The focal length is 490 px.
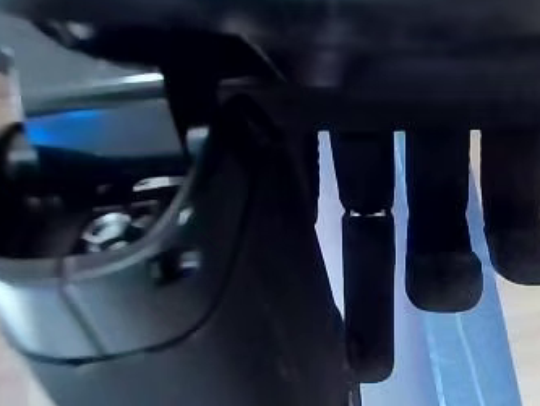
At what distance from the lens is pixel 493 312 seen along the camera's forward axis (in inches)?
5.54

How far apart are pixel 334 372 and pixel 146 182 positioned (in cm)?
3.9

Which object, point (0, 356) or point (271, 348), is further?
point (0, 356)

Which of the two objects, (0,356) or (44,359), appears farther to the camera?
(0,356)

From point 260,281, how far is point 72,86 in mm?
26

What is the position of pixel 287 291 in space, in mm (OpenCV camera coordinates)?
(2, 11, 60)

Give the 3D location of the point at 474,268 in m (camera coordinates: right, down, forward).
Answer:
(0.048, 0.015, 0.108)

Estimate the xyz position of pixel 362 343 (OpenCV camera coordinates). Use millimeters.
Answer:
(23, 36, 120)

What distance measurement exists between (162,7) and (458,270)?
86 mm

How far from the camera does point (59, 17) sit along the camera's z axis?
0.170 feet

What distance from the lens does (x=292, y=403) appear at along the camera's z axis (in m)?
0.06

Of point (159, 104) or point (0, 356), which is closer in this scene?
point (159, 104)

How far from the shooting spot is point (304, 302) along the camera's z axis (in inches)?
2.48

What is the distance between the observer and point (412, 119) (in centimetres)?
6.5

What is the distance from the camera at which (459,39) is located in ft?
0.15

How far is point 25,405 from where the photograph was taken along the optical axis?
44.6cm

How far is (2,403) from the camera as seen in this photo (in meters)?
0.44

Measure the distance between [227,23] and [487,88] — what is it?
3.0cm

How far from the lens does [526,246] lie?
107 millimetres
